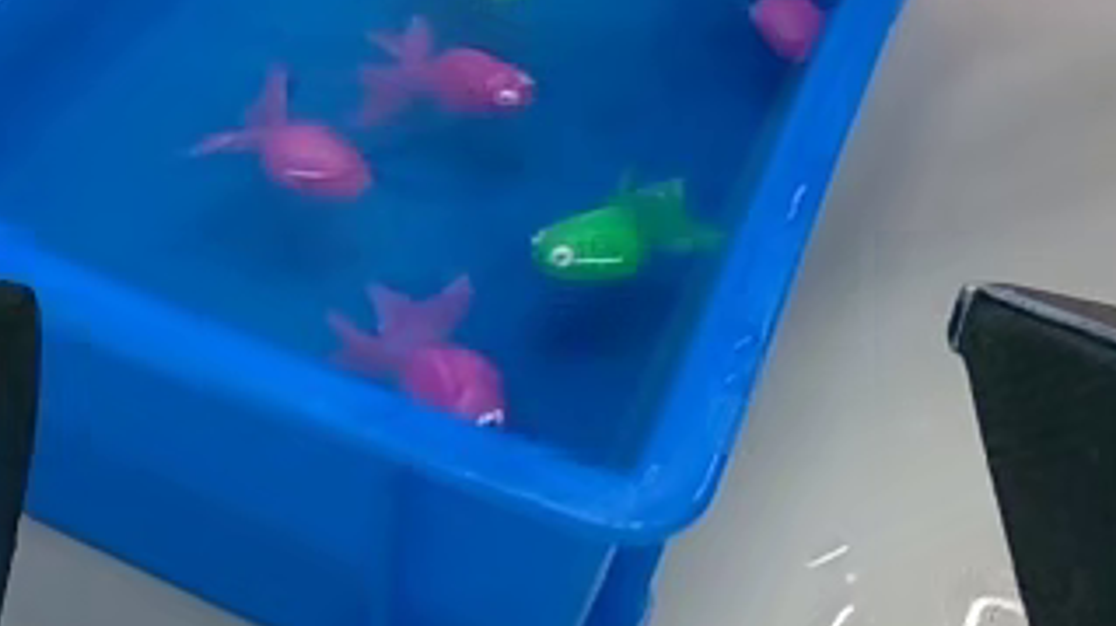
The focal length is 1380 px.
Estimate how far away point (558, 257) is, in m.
0.270
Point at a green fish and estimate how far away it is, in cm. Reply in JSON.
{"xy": [603, 243], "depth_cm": 26.9}
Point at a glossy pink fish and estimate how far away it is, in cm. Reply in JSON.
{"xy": [463, 82], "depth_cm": 31.2}
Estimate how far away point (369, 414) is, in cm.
17.8
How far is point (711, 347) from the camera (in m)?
0.192
